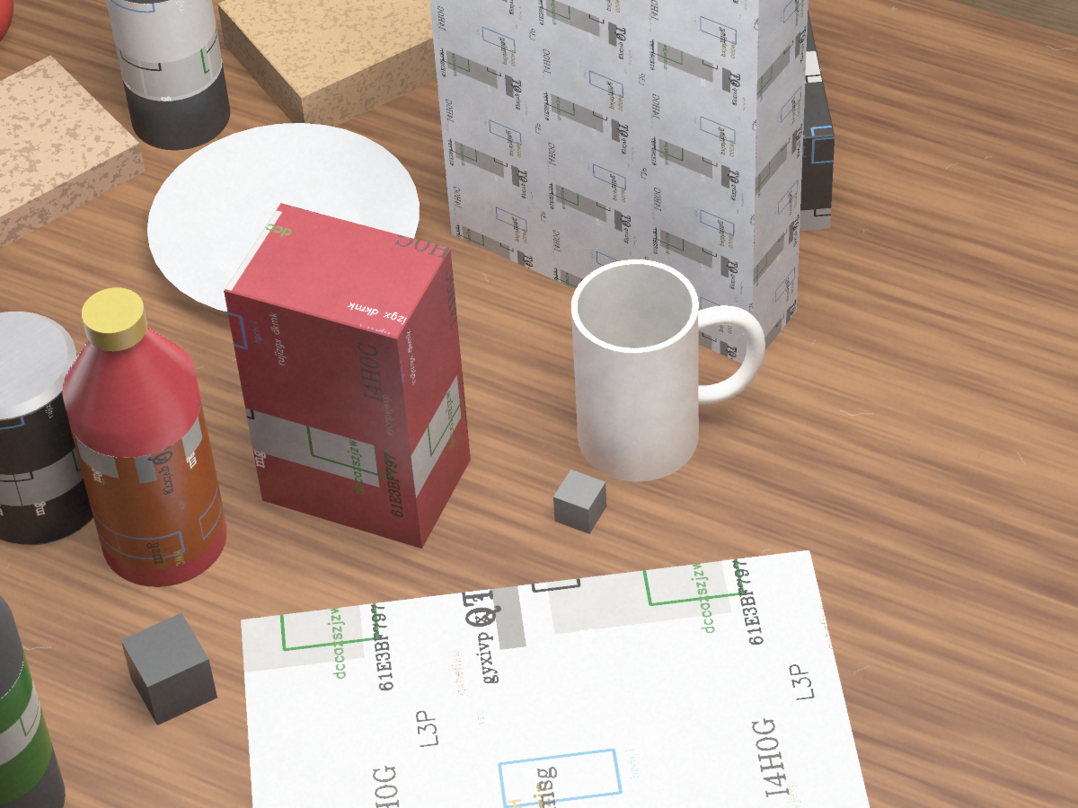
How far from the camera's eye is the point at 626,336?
152.4 cm

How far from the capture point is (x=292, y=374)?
1.426 m

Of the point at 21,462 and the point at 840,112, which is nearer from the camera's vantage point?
the point at 21,462

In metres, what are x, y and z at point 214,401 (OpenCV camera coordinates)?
(-0.179, -0.001, 1.570)

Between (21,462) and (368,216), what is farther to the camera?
(368,216)

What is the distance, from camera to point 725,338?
1.564 metres

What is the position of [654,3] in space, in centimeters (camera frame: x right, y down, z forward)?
(5.7, -19.9, 141.2)

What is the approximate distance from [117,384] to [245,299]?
0.246 feet

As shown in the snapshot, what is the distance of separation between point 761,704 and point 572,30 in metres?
0.357

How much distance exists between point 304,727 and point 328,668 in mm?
37

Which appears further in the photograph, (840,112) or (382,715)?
(840,112)

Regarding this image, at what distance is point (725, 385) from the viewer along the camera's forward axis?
4.990 ft

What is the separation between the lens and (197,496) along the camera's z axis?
4.760ft

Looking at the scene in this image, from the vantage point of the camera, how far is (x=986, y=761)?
4.572 ft

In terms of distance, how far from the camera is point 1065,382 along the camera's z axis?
5.092 feet

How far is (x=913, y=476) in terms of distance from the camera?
151.4 cm

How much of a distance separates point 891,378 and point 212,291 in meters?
0.383
